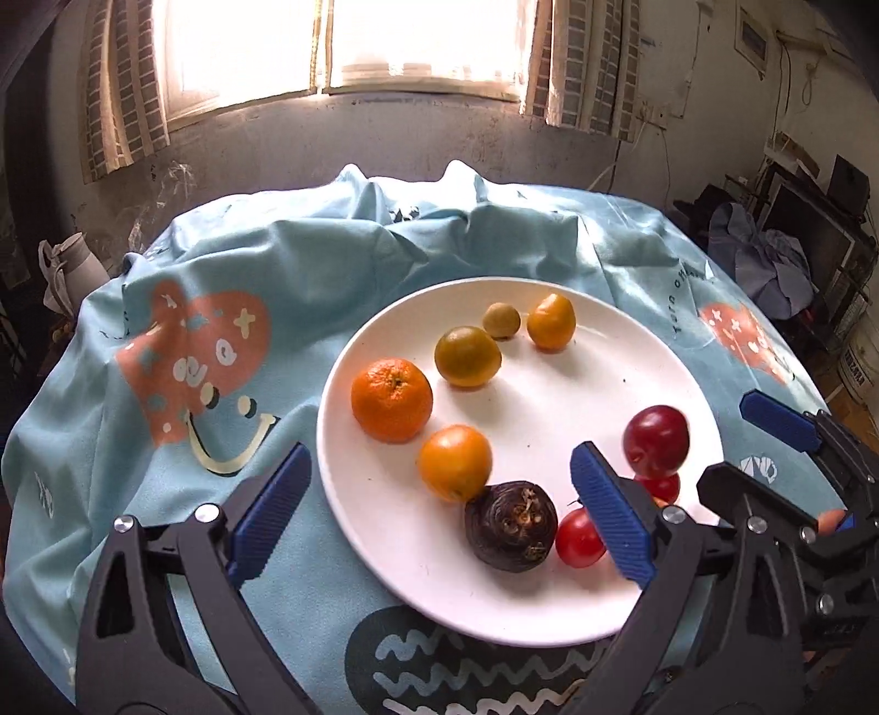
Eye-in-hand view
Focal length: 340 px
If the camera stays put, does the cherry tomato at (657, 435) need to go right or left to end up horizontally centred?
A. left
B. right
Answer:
A. left
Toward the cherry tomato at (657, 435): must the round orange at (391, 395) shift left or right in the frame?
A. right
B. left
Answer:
A. right
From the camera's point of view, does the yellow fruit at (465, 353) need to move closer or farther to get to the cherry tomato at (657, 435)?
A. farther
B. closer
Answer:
B. closer
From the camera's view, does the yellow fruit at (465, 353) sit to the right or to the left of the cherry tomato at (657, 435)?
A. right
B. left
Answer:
B. left
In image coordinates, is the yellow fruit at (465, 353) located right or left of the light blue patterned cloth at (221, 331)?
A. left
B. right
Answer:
B. right
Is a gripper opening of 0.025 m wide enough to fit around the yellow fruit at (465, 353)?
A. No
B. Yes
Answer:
A. No
